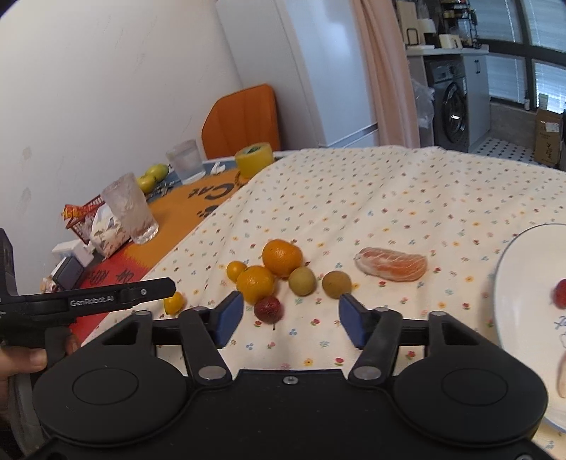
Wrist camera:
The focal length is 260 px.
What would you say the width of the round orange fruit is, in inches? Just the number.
1.6
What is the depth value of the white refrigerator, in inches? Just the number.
32.6
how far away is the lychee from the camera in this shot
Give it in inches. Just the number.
9.1
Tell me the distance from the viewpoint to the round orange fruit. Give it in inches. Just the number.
10.4
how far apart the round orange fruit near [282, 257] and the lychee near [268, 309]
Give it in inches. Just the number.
2.2
